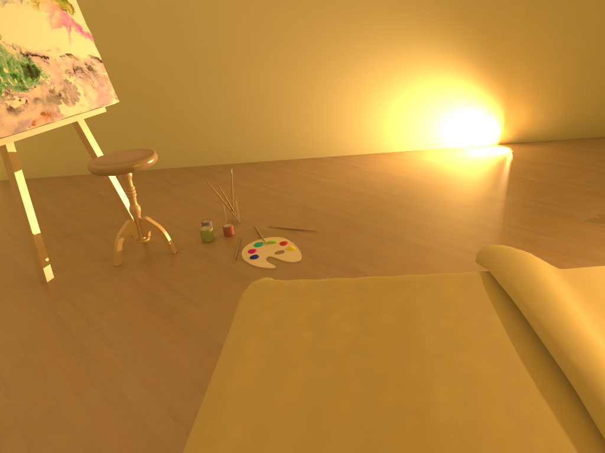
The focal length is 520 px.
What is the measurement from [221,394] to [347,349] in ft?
1.02

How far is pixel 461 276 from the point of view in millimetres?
1496

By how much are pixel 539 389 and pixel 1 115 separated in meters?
2.57

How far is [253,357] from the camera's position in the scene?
4.11 feet

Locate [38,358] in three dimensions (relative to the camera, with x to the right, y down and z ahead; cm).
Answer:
(-105, 52, 208)

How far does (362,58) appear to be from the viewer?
399cm

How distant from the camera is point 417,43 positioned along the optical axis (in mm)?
3911

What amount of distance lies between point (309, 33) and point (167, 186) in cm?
159

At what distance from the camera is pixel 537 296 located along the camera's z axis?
4.10ft

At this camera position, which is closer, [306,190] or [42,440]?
[42,440]

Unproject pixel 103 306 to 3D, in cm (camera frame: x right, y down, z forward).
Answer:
(-92, 37, 241)

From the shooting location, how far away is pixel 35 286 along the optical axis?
2.67 metres

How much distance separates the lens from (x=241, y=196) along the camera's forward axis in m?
3.62

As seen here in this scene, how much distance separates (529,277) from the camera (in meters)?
1.34

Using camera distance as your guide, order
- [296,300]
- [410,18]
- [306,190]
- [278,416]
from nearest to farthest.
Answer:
[278,416]
[296,300]
[306,190]
[410,18]

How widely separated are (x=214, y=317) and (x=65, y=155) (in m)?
3.02

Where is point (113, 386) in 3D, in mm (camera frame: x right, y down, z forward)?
(-678, 572, 1877)

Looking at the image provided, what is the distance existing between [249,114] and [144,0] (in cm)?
115

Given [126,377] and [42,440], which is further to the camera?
[126,377]

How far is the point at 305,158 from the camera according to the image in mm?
4346

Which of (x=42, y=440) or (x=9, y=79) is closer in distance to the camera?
(x=42, y=440)

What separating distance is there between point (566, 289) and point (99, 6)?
12.9 feet

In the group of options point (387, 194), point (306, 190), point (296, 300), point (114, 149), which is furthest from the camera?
point (114, 149)
